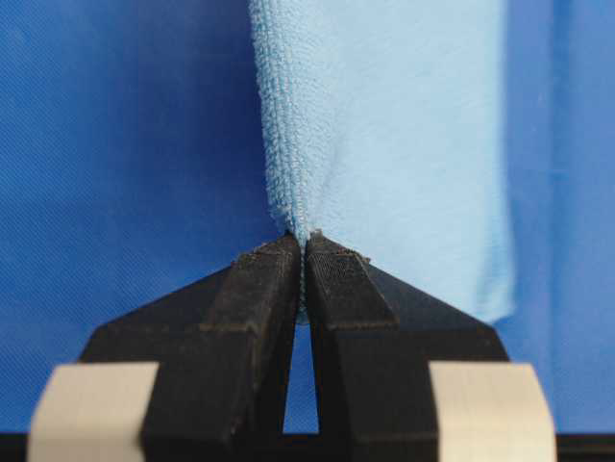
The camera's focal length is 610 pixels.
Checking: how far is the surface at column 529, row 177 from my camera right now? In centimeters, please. 25.8 cm
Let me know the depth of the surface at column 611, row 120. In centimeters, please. 26.1 cm
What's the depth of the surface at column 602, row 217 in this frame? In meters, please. 0.257 m
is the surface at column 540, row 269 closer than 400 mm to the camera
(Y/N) Y
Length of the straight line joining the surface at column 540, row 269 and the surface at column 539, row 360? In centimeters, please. 3.8 cm
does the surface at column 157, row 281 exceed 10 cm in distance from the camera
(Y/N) Y
